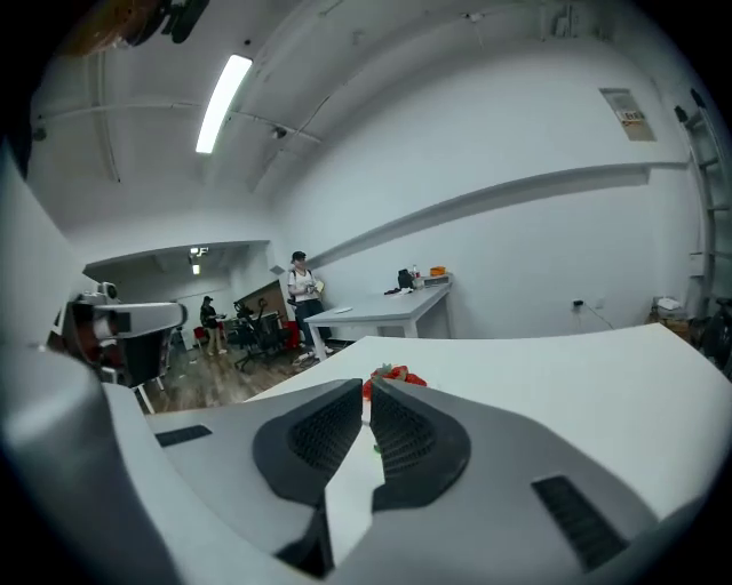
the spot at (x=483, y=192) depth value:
119 cm.
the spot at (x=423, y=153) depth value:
131 cm.
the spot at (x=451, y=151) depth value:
117 cm.
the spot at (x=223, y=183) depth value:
223 cm.
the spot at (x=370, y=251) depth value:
207 cm.
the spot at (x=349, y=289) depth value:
239 cm.
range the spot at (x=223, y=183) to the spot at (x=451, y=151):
350 cm.
